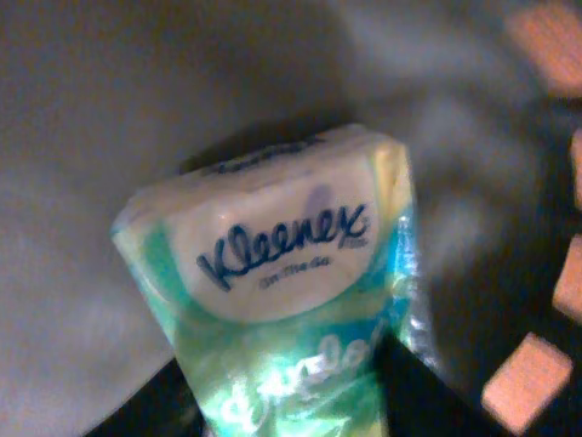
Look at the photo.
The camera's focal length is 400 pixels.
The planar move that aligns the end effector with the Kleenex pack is 0.008 meters left and 0.034 meters up.
